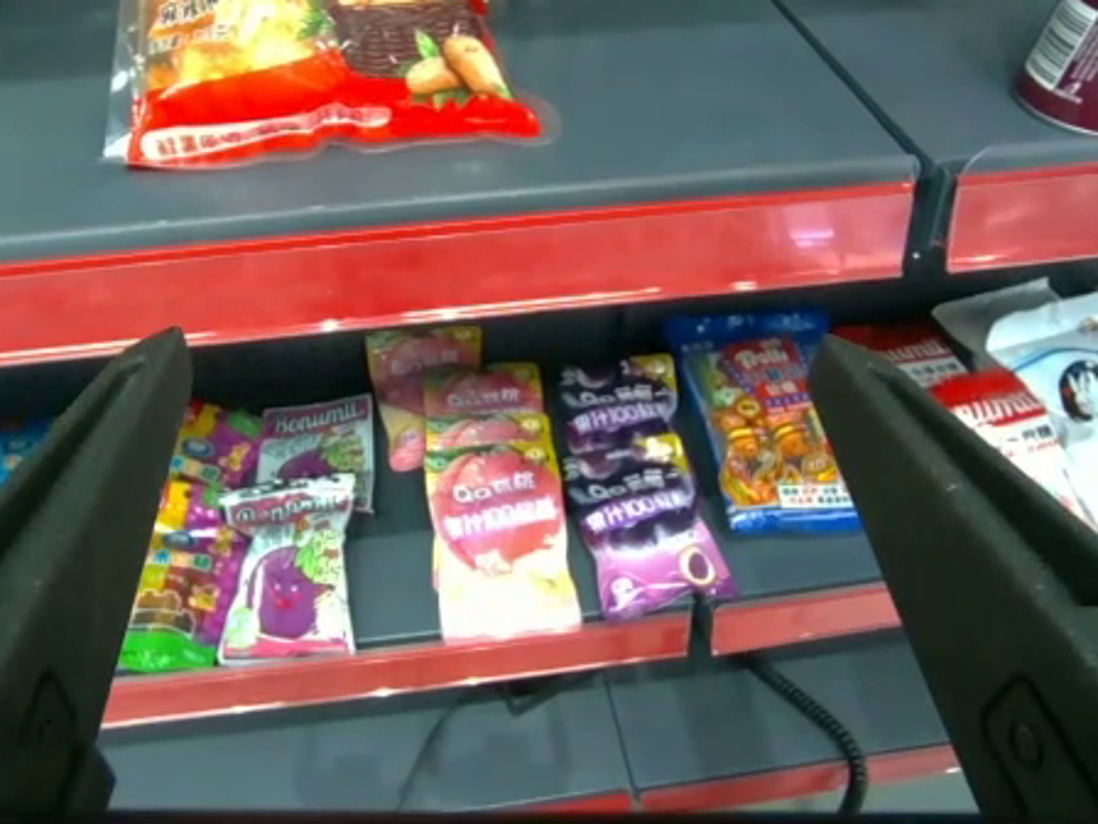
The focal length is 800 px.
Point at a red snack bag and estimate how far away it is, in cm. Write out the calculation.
Position in the image: (317, 40)
Edge pixels: (140, 55), (493, 55)
Size in the image = 493 - 140 = 353 px
True size ≈ 14.8 cm
Depth = focal length * true size / size in the image = 800 * 14.8 / 353 = 33.5 cm
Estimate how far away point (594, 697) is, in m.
0.972
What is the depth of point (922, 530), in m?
0.099
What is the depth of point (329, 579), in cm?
63.9
